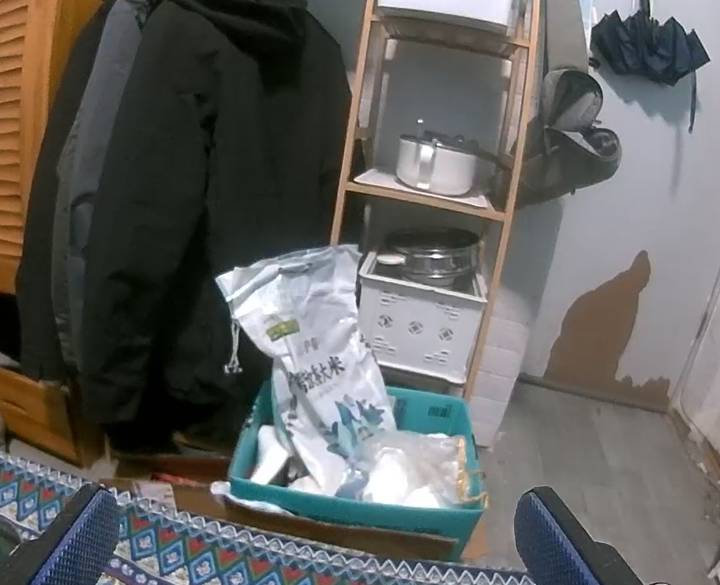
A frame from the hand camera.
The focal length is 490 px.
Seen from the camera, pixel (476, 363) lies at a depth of 3 feet.
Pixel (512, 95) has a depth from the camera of 3 feet.
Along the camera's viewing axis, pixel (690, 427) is 5 feet out.
